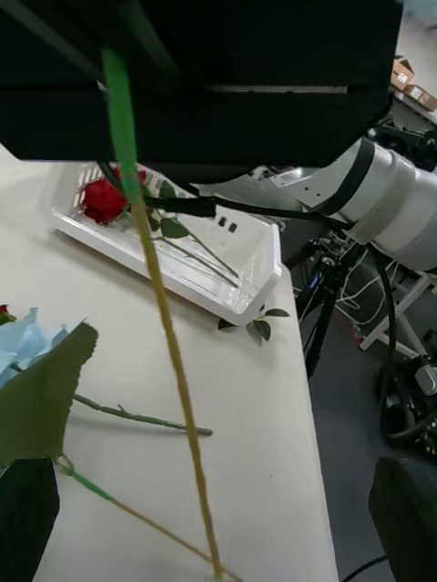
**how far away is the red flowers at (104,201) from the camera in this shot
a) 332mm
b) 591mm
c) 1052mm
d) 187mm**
b) 591mm

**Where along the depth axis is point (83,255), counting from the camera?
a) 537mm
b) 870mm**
a) 537mm

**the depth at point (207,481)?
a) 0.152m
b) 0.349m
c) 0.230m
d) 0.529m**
b) 0.349m

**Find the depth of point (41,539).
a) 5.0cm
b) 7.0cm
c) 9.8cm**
c) 9.8cm

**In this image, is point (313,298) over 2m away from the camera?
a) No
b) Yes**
a) No

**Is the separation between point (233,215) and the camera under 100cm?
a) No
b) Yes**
b) Yes

